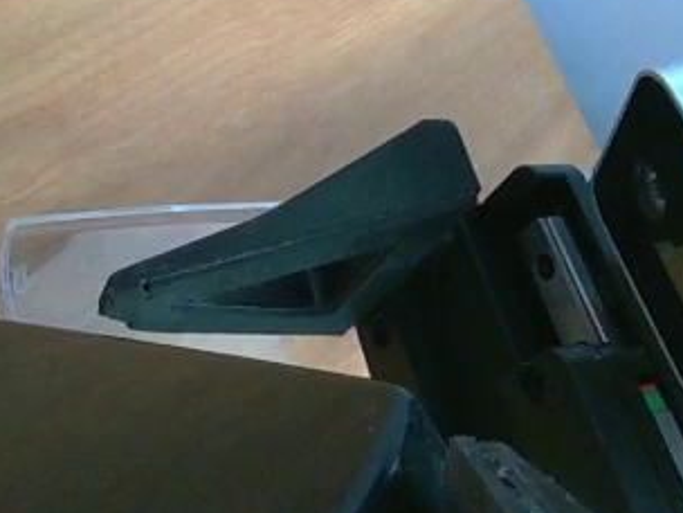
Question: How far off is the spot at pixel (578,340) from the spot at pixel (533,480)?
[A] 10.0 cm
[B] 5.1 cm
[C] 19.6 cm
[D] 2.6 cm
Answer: A

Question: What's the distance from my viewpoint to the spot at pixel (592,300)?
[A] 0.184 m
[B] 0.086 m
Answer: A

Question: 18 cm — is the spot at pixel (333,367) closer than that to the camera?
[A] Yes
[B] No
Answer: B

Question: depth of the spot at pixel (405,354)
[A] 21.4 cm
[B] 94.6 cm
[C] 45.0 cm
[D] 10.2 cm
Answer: A

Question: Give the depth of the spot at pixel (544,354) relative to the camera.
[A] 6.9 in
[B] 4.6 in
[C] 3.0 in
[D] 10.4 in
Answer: A

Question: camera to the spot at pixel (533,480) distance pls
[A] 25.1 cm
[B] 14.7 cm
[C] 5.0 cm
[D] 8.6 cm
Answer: D

